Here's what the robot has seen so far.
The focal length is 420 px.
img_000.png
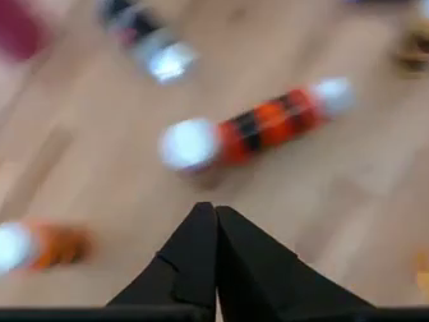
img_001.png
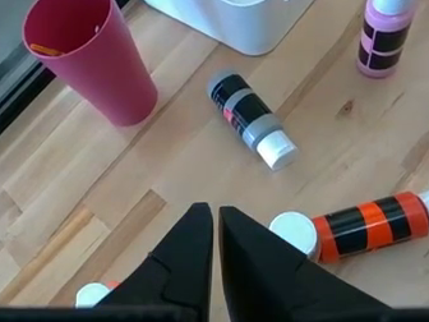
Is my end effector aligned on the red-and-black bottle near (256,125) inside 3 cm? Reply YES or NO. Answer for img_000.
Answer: NO
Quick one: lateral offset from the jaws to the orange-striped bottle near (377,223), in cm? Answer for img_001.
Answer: right by 12.8 cm
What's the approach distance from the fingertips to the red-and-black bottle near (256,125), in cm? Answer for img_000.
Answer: about 19.0 cm
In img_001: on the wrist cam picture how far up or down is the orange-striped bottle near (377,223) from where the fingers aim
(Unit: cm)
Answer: down by 8.8 cm
